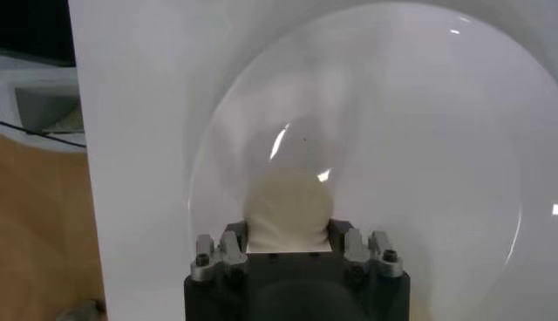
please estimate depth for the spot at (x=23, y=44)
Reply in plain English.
Looks like 60.3 centimeters.
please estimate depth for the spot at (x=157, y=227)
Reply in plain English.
Looks like 25.0 centimeters.
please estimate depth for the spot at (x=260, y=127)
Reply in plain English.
Looks like 23.2 centimeters.
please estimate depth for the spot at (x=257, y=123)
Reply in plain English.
Looks like 23.1 centimeters.
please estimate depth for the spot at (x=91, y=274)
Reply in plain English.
Looks like 102.3 centimeters.
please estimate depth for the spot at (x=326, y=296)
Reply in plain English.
Looks like 12.9 centimeters.
